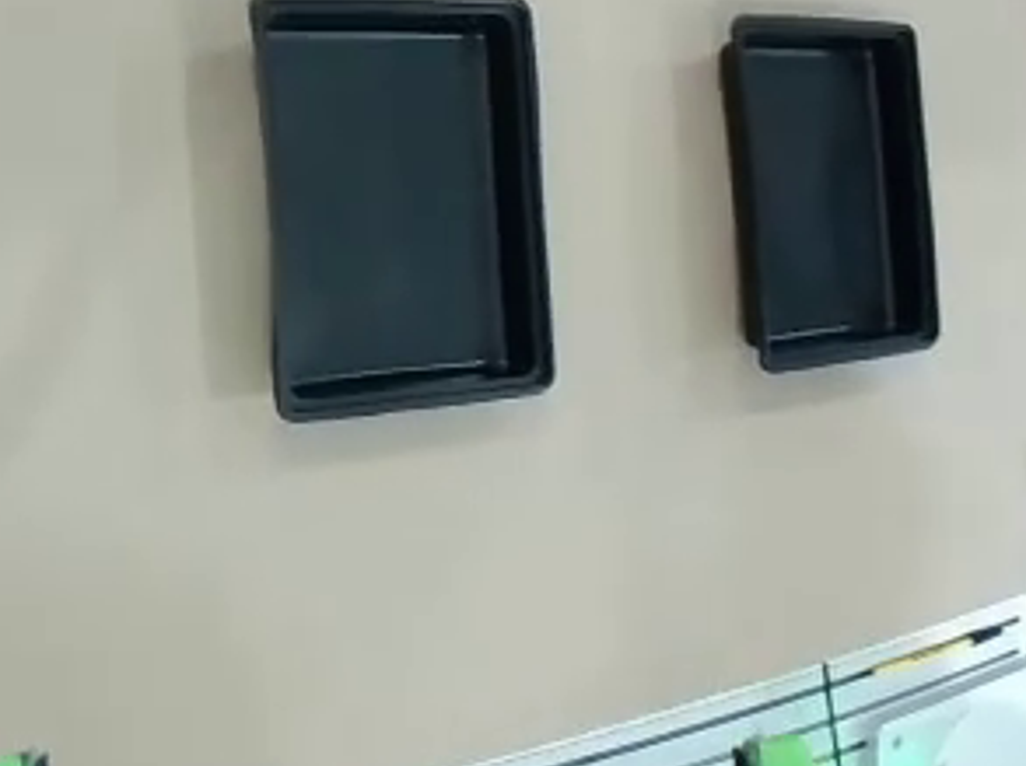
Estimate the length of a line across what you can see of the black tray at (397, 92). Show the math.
True span ≈ 12.8 cm
Opposite edges: (270, 206), (539, 190)
Apparent span = √((539 - 270)² + (206 - 190)²) = 269 px
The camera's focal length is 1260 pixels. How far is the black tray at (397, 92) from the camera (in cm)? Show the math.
Distance from the camera = focal length × true span / apparent span = 1260 × 12.8 / 269 = 60.0 cm
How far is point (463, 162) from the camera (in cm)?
60.3
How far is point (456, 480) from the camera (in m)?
0.617
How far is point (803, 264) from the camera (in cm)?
68.8
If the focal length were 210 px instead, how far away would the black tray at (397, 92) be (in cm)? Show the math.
Distance from the camera = focal length × true span / apparent span = 210 × 12.8 / 269 = 10.0 cm
